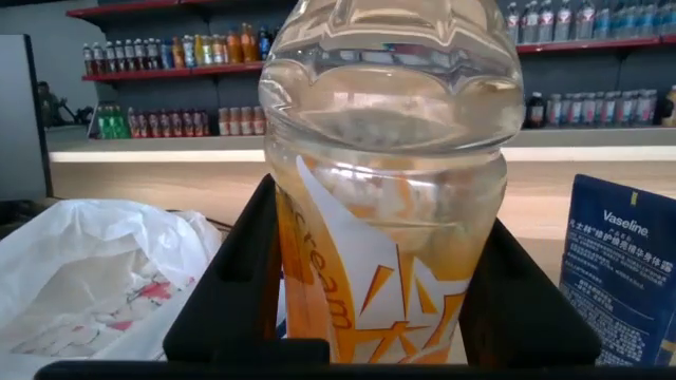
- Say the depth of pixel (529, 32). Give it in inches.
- Estimated at 65.5 in.
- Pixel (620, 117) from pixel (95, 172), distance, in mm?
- approx 2111 mm
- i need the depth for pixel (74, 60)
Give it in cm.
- I'd say 217.9 cm.
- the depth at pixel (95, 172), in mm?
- 722 mm from the camera.
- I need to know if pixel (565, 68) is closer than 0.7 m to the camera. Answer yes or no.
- No.
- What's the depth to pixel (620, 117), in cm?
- About 163.8 cm from the camera.
